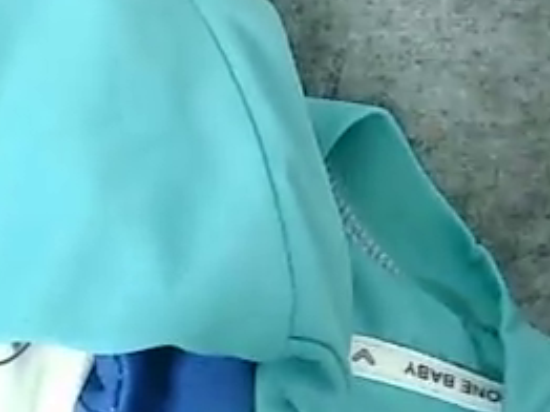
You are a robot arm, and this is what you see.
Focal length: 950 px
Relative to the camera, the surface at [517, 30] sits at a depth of 26.0 centimetres.
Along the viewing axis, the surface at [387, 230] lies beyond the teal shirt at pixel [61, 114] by 7.9 centimetres.
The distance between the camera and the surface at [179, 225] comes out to 16.7 centimetres.
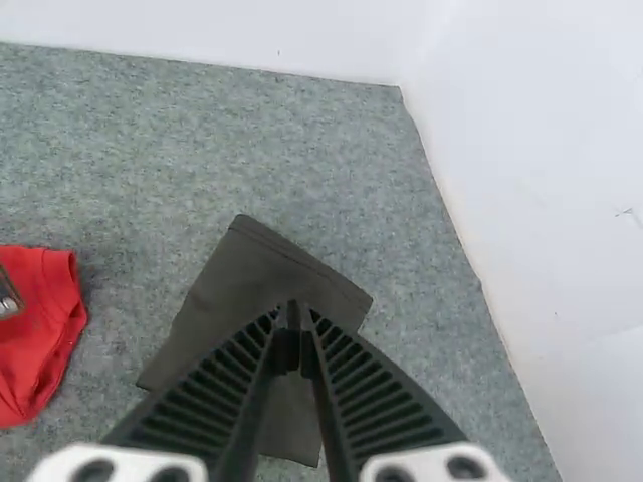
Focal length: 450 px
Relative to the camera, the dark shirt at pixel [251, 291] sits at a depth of 39.3 centimetres.
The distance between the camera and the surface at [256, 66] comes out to 54.2 centimetres.
